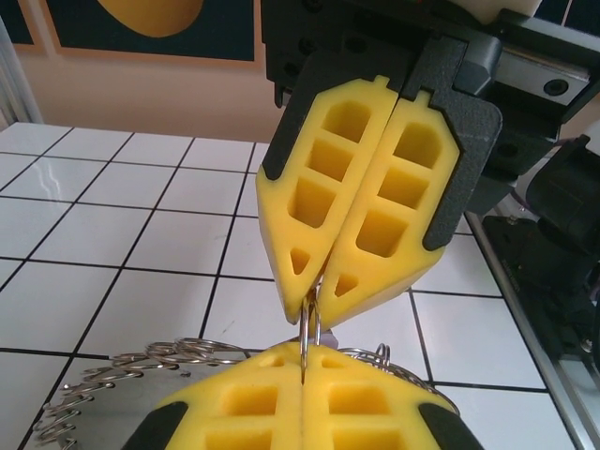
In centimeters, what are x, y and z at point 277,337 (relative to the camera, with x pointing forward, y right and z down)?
(33.1, -1.8, 9.9)

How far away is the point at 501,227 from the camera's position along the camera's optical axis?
46.3cm

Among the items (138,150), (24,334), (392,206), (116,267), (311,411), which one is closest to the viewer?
(311,411)

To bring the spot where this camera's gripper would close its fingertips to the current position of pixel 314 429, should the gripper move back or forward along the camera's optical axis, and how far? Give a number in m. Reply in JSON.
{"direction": "back", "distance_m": 0.036}

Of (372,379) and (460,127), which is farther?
(460,127)

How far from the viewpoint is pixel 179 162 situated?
54.5cm

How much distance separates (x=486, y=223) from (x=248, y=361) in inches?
18.24

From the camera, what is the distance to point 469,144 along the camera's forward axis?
0.092 m

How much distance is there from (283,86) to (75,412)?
270 mm

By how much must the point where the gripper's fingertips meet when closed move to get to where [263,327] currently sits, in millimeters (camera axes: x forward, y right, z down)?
(245, -33, 58)

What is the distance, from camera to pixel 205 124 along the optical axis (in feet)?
2.137

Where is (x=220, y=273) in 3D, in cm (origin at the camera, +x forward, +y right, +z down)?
(38.6, -8.0, 4.8)

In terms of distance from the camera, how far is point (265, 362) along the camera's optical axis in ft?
0.265

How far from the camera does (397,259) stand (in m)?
0.092

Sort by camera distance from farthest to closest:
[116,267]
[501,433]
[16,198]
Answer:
[16,198] > [116,267] > [501,433]

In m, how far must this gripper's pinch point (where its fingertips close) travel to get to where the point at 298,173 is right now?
0.048

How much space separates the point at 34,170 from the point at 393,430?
59.4 cm

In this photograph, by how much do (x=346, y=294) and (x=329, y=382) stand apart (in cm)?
2.5

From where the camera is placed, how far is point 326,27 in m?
0.111

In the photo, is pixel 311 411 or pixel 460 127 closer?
pixel 311 411

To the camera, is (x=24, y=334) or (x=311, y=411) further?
(x=24, y=334)

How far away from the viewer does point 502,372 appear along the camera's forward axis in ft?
1.047

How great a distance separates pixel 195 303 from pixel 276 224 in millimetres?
284

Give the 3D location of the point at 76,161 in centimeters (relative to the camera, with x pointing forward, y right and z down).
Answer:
(52.8, -31.8, -9.4)

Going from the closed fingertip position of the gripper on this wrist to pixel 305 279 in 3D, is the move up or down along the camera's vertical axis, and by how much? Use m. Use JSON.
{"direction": "up", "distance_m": 0.021}

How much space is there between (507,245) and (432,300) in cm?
13.7

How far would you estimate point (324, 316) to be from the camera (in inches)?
3.66
